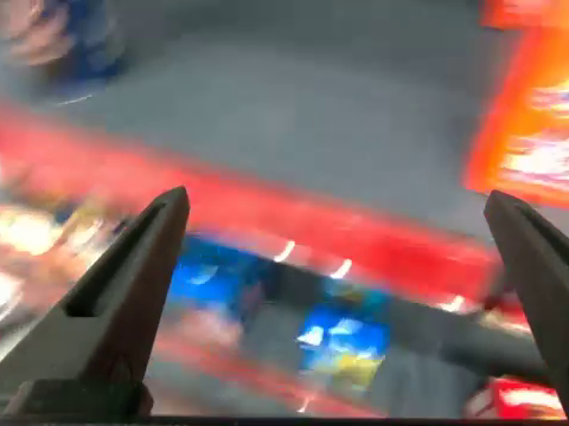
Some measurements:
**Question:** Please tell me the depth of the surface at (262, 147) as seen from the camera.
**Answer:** about 253 mm

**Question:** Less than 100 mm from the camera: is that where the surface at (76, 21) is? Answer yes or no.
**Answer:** no

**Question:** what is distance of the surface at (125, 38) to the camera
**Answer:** about 346 mm

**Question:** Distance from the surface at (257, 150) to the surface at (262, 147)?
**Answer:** about 4 mm

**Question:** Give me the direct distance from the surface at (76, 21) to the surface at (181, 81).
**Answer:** about 74 mm

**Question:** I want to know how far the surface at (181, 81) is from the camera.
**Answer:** about 302 mm

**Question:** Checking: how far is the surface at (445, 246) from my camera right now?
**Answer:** about 202 mm

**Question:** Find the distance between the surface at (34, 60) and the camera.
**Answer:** about 269 mm

